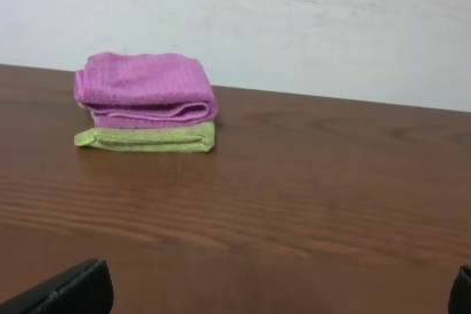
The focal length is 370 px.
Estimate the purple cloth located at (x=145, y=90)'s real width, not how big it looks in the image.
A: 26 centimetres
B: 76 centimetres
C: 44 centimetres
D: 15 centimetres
D: 15 centimetres
